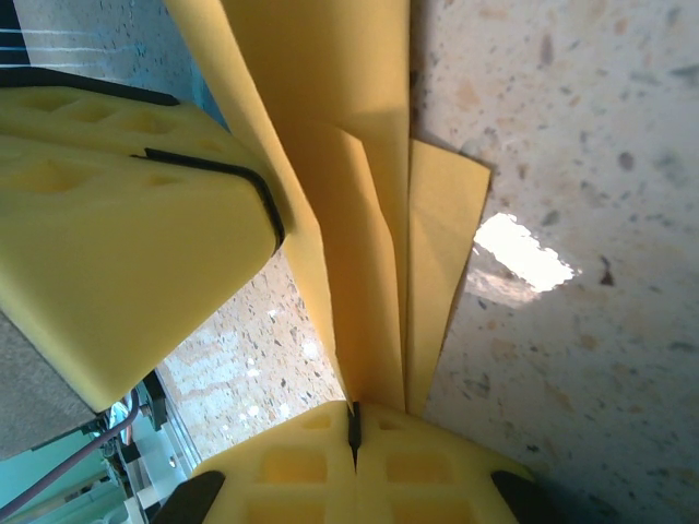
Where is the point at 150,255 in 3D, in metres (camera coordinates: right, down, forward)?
(-0.029, -0.001, 0.061)

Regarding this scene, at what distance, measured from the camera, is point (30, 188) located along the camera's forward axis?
0.060m

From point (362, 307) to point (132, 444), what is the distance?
83.4 cm

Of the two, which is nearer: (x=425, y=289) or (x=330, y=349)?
(x=425, y=289)

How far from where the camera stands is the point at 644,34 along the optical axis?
0.038m

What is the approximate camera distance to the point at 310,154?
0.232 ft

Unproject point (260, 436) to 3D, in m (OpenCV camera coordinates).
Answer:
(-0.016, 0.029, 0.073)

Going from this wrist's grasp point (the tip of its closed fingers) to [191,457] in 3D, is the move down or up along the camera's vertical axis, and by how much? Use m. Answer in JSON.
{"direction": "down", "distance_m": 0.105}

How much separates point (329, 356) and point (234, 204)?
0.136ft

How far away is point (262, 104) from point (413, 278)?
0.038m

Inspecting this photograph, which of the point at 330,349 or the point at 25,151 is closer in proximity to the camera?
the point at 25,151

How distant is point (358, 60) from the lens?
6.1cm

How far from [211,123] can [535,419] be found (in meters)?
0.079

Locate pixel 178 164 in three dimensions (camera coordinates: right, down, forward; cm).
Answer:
(-2.9, -1.7, 7.2)

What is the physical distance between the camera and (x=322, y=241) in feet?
0.243

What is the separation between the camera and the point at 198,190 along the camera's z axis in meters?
0.063

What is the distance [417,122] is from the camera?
6.1 cm

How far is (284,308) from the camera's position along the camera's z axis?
0.374ft

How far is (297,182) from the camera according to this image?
71mm

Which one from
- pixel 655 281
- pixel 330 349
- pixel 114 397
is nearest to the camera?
pixel 655 281

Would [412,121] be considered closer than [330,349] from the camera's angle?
Yes

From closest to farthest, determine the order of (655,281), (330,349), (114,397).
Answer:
(655,281) → (114,397) → (330,349)

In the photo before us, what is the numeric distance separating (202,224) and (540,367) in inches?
2.04

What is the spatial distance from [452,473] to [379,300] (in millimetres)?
29

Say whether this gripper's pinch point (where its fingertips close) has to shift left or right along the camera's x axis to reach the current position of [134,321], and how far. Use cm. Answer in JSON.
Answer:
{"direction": "left", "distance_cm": 3.3}

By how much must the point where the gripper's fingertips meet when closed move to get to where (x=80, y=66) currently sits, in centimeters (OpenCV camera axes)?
(-15.0, -14.5, 13.9)

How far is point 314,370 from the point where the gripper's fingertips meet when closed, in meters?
0.022
